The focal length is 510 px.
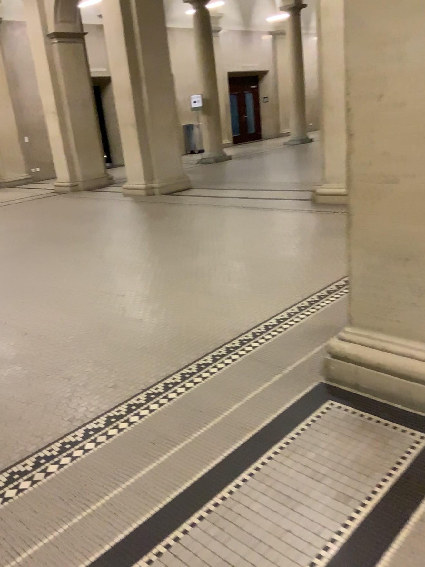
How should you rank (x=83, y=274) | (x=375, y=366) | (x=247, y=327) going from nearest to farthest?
(x=375, y=366)
(x=247, y=327)
(x=83, y=274)

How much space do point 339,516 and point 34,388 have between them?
5.86 feet

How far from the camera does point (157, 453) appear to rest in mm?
2160

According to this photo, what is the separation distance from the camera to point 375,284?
7.75 ft

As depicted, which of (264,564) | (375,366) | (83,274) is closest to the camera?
(264,564)

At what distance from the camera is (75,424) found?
2427 millimetres

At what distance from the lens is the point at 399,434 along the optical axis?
2.15 meters

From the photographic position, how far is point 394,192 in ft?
7.07

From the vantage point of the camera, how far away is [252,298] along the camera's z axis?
3.79 metres

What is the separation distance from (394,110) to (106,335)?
2.24 metres

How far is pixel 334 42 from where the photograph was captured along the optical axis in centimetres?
483

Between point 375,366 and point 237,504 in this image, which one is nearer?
point 237,504

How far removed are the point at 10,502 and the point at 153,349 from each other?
4.37 ft

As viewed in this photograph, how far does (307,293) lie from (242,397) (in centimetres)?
145

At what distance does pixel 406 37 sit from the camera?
1.94 m

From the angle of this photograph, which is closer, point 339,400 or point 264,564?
point 264,564

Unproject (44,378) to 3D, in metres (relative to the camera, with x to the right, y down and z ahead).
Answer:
(-0.96, 0.54, 2.91)

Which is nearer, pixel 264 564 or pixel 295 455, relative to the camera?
pixel 264 564

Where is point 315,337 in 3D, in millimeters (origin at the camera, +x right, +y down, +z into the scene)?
(622, 328, 3112)

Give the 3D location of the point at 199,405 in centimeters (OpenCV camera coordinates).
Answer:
(-7, 60, 250)

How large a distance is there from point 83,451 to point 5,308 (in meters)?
2.25

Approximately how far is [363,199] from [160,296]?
2.12 meters

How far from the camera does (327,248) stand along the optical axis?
4.80 metres
